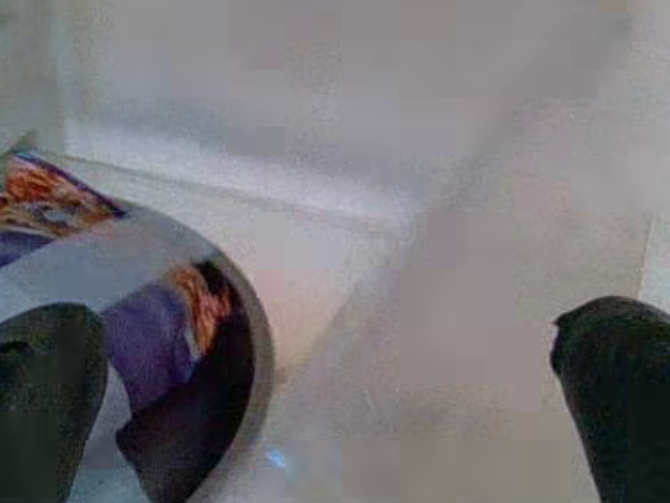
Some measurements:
Is pixel <123, 373> nearer to the point the photo was taken from than pixel <116, 252>? Reply YES or NO.
YES
Depth to pixel <6, 325>, please.
about 8.5 cm
Compute the depth of pixel <629, 448> in camera coordinates.
about 8.4 cm
Estimate how far from the lens pixel <237, 362> is.
about 20.3 cm
What depth would a depth sensor at the camera report for pixel <163, 407>?
about 18.6 cm
Give me the range from the camera to pixel <236, 416>.
about 18.9 cm
